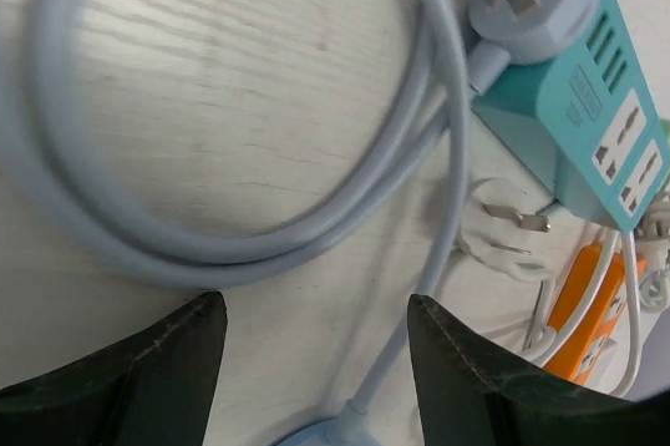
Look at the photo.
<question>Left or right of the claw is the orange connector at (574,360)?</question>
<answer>right</answer>
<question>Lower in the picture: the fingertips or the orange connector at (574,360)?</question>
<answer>the orange connector at (574,360)</answer>
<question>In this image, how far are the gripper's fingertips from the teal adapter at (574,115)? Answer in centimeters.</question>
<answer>11.9cm</answer>
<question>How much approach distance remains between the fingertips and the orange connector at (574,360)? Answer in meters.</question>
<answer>0.080m</answer>
